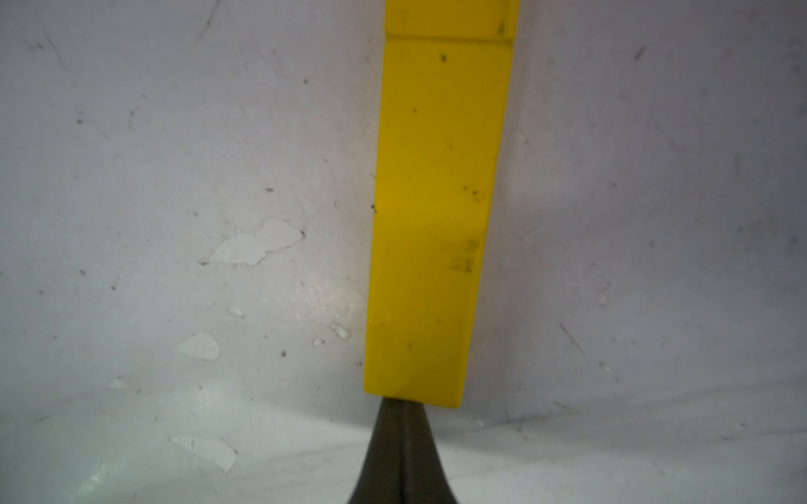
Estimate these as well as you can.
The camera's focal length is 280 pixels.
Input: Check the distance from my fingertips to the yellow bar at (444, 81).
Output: around 9.2 cm
